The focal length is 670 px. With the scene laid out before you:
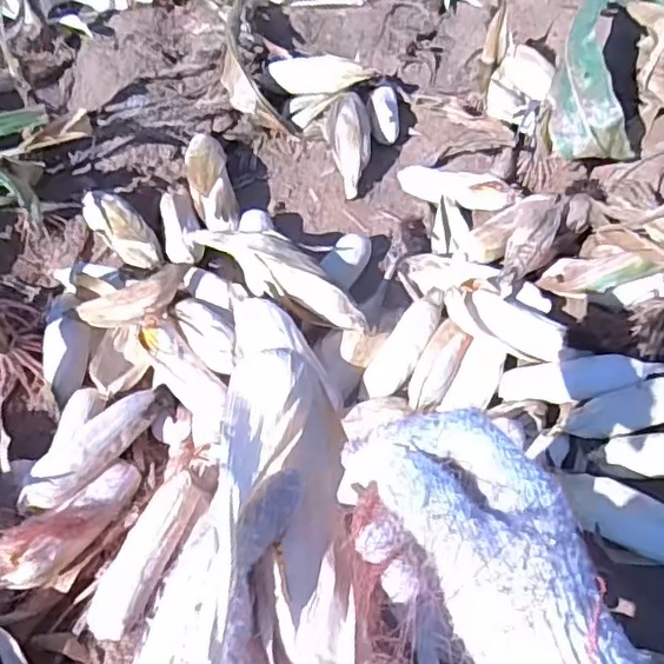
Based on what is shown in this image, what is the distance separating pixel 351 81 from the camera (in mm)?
1226

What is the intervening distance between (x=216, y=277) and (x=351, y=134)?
0.36 metres

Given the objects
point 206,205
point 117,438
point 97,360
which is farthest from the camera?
point 206,205

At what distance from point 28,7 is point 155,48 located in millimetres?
261

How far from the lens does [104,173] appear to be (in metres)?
1.22

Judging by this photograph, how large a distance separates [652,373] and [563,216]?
267 millimetres

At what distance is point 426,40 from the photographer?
4.513 feet

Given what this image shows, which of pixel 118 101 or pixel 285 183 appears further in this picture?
pixel 118 101

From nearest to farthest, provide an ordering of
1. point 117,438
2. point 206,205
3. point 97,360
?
point 117,438 → point 97,360 → point 206,205

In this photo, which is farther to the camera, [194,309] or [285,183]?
[285,183]

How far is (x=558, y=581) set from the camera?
249 mm

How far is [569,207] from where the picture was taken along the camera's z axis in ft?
3.26

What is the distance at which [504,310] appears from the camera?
896mm

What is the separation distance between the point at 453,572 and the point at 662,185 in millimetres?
910

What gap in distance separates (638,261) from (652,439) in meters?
0.23

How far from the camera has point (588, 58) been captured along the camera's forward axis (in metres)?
0.97

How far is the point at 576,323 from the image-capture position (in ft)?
3.12

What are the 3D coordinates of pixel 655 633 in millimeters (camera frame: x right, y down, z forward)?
(362, 338, 748)

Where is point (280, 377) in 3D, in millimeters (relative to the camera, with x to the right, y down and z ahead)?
(-27, 24, 351)

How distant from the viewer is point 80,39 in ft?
4.67

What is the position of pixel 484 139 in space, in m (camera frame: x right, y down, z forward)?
(0.258, -0.326, 1.131)

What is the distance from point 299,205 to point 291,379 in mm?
826

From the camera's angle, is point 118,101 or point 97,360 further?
point 118,101
